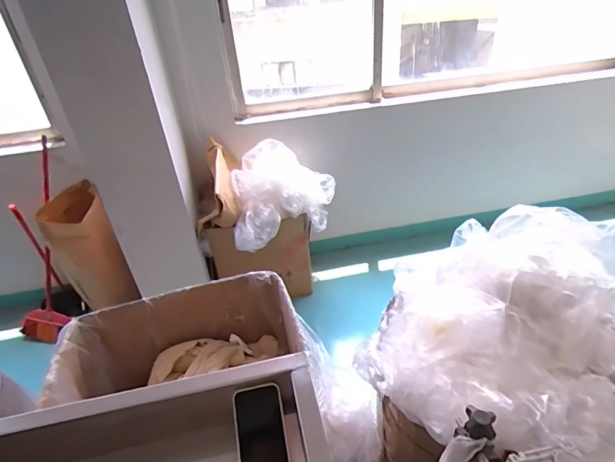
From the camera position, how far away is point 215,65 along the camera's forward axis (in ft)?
5.672

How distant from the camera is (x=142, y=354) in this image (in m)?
1.100

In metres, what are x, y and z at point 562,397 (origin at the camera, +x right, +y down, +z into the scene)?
(0.502, 0.327, 0.734)

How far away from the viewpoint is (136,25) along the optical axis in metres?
1.273

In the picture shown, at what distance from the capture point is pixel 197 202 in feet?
6.371

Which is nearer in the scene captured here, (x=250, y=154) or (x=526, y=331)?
(x=526, y=331)

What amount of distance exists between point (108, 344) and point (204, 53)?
1.279 meters

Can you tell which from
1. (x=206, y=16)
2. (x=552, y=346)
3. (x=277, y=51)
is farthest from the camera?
(x=277, y=51)

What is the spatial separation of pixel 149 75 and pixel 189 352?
3.273 ft

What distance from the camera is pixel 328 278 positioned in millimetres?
2273

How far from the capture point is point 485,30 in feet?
7.114

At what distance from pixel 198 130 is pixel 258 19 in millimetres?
596

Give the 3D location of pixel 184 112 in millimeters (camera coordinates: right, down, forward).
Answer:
(-582, -556, 1757)

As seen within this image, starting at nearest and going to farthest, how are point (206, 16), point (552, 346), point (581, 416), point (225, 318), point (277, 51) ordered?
point (581, 416)
point (552, 346)
point (225, 318)
point (206, 16)
point (277, 51)

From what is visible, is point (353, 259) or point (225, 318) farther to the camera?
point (353, 259)

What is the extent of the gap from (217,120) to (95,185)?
0.654 m

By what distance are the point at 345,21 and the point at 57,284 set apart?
1928 mm

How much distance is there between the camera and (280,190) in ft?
5.732

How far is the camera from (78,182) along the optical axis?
5.559 feet

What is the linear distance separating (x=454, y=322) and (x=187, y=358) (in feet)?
2.442

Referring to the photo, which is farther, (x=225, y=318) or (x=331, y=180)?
(x=331, y=180)

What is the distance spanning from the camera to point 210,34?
1.657m

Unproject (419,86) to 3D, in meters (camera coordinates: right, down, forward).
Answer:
(0.647, -0.835, 2.149)
